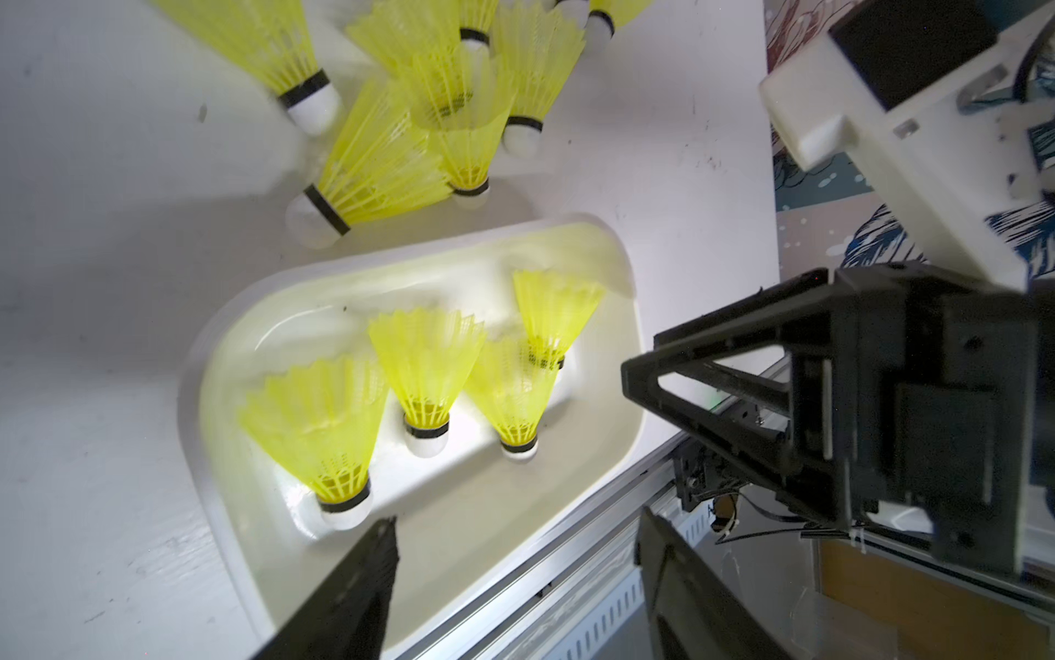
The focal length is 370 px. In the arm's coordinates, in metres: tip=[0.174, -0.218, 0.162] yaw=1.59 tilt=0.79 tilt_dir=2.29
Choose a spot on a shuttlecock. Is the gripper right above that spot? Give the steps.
Shuttlecock: pixel (291, 429)
Where the gripper would land: (380, 430)
Error right in the picture: about -0.039 m
Error up in the picture: about 0.007 m
Picture right, in the arm's axes = (cos(yaw), sin(yaw)) = (cos(1.59), sin(1.59)) = (-0.019, 1.000)
Picture up, in the arm's axes = (-sin(yaw), cos(yaw)) = (-1.000, -0.019)
Move = error right * picture right + error up * picture up = -0.039 * (-0.019, 1.000) + 0.007 * (-1.000, -0.019) = (-0.006, -0.039) m
Goal = tip + move = (0.174, -0.218) + (-0.006, -0.039) = (0.168, -0.257) m
Length of the move = sqrt((-0.006)^2 + (-0.039)^2) = 0.039 m
Lined up (within 0.02 m)? 0.039 >= 0.02, so no
